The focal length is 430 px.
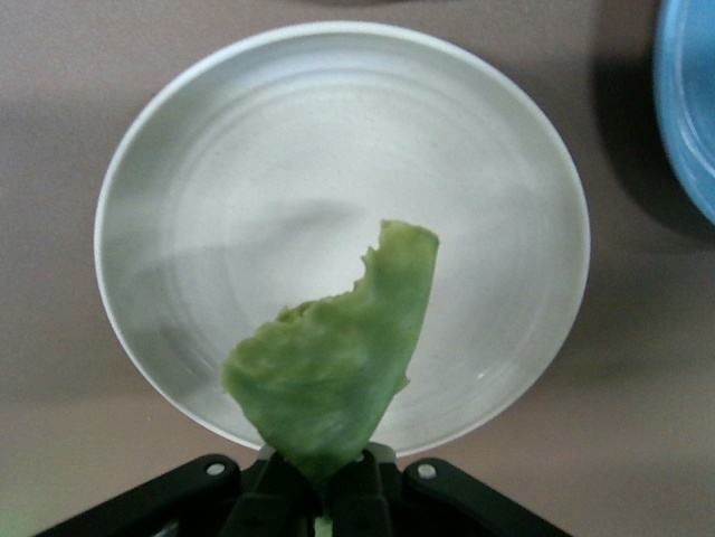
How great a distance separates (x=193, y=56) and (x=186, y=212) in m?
0.058

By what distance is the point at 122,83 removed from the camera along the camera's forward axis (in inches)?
6.27

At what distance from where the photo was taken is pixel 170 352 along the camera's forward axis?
0.195 meters

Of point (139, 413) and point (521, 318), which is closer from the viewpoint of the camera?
point (521, 318)

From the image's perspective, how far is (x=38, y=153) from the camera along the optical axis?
0.170m

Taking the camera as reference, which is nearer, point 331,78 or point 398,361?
point 398,361

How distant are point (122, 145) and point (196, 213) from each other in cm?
3.8

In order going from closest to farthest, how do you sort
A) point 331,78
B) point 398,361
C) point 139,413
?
point 398,361 < point 331,78 < point 139,413

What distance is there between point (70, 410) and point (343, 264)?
6.78 inches

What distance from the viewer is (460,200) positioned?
17.8cm

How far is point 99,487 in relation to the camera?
260 millimetres

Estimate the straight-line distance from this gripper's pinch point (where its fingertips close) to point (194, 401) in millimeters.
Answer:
78

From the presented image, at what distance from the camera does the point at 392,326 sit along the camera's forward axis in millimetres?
117

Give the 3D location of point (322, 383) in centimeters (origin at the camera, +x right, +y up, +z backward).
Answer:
(-1.0, -2.9, -11.3)

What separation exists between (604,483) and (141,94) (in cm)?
33.1

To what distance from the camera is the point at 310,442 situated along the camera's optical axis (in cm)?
11.2

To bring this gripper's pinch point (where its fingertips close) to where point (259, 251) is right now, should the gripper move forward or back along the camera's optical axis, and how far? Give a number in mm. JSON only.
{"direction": "forward", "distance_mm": 23}

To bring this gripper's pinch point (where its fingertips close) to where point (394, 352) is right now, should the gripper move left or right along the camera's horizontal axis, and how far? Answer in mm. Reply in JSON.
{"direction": "right", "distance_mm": 20}

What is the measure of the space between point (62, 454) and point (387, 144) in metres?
0.250

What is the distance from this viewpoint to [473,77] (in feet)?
0.480

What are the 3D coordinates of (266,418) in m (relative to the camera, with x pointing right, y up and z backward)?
(-0.025, -0.038, -0.114)

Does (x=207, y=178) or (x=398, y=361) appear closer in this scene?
(x=398, y=361)

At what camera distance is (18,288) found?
0.197 meters

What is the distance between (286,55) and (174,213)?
0.250 feet

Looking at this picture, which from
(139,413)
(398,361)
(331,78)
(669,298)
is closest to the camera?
(398,361)

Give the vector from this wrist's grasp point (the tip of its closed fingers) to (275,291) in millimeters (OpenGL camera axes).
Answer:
(-29, 54, -33)

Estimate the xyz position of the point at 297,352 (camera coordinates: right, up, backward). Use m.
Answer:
(-0.017, -0.021, -0.113)
